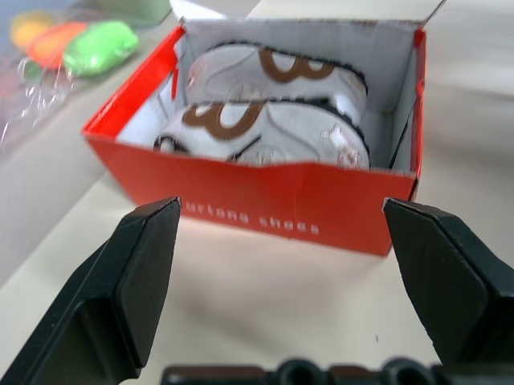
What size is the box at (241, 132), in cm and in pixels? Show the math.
True size ≈ 20.5 cm
Edge pixels: (85, 127), (421, 139)
Apparent size = √((421 - 85)² + (139 - 127)²) = 336 px
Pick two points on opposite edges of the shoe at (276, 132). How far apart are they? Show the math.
True size ≈ 13.5 cm
Edge pixels: (164, 130), (362, 135)
Apparent size = √((362 - 164)² + (135 - 130)²) = 198 px
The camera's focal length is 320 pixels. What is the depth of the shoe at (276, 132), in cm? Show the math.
Distance = focal length · true size / apparent size = 320 · 13.5 / 198 = 21.8 cm
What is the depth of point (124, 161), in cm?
20.5
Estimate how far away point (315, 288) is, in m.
0.189
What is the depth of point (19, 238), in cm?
25.4
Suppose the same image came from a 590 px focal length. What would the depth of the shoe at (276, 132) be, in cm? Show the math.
Distance = focal length · true size / apparent size = 590 · 13.5 / 198 = 40.2 cm
